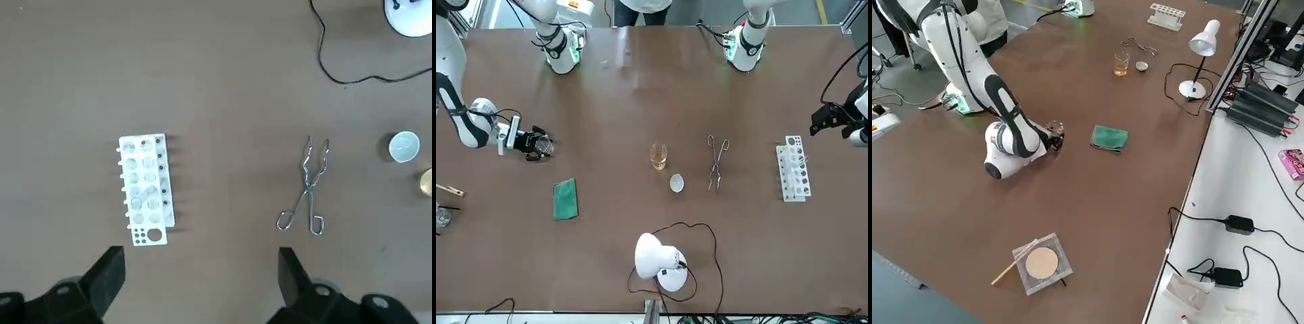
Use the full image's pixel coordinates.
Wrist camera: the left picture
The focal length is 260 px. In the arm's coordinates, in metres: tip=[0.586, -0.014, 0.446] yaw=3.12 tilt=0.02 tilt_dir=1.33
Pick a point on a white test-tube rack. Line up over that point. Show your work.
White test-tube rack: at (146, 189)
Where the gripper would land: (217, 158)
Gap right in the picture ≈ -0.140 m
Gap up in the picture ≈ -0.049 m
Picture right, in the arm's axes = (cos(yaw), sin(yaw)) = (cos(3.12), sin(3.12)) = (-1.000, 0.022)
Picture up, in the arm's axes = (-sin(yaw), cos(yaw)) = (-0.022, -1.000)
Move = gap right · picture right + gap up · picture up = -0.140 · (-1.000, 0.022) + (-0.049) · (-0.022, -1.000) = (0.141, 0.046) m
New position = tip + move = (0.586, -0.014) + (0.141, 0.046) = (0.727, 0.032) m
Distance to move = √(0.141² + 0.046²) = 0.148 m
Lined up before moving (within 0.02 m)? 0.148 ≥ 0.02, so no
